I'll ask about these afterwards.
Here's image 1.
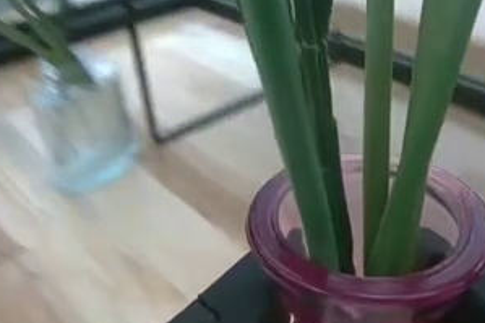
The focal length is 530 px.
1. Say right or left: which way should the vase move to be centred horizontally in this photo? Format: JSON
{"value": "right"}
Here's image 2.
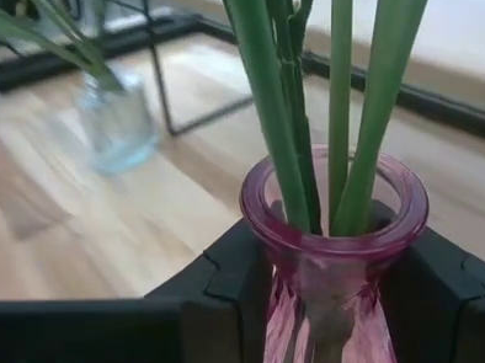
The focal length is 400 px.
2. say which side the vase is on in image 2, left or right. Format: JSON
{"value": "left"}
